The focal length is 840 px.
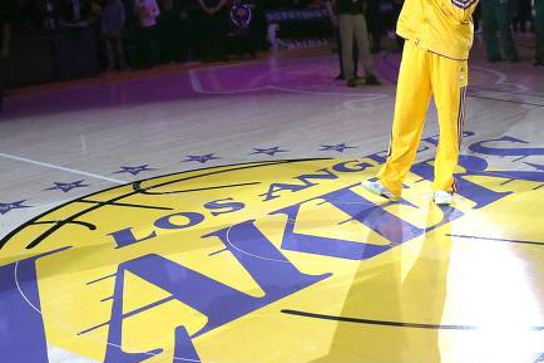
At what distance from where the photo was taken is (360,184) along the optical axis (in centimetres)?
576

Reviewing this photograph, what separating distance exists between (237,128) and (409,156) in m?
2.99

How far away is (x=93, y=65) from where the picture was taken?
12411mm

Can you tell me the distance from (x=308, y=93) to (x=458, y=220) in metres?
5.31

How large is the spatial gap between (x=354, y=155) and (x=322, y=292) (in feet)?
9.34

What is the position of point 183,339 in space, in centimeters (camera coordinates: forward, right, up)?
(350, -37, -65)

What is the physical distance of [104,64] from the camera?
515 inches

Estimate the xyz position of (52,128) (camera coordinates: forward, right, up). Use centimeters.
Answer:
(838, -221, 53)

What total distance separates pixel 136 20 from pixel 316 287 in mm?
9917

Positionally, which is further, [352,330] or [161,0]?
[161,0]

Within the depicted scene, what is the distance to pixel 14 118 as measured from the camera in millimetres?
9092

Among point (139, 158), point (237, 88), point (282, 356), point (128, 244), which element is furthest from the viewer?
point (237, 88)

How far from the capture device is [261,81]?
11433 millimetres

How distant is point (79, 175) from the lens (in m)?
6.33

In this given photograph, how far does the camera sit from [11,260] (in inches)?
178

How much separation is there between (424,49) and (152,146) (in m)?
3.06

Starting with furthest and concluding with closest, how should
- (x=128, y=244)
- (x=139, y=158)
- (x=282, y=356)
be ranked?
(x=139, y=158) > (x=128, y=244) > (x=282, y=356)

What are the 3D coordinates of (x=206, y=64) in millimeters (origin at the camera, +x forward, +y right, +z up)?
(13583, -1071, 1897)

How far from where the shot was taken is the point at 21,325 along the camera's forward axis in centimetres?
368

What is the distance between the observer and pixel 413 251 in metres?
4.43

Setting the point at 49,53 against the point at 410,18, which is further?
the point at 49,53

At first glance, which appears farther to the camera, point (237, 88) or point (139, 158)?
point (237, 88)

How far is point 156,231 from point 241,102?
16.1ft
